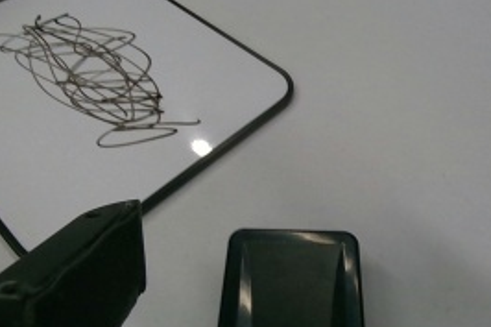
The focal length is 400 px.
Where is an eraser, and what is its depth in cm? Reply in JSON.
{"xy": [290, 318], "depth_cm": 13.4}
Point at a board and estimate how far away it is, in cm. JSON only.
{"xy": [82, 82], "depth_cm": 22.8}
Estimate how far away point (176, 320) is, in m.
0.158
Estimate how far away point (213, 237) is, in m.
0.179
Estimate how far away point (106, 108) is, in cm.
21.7
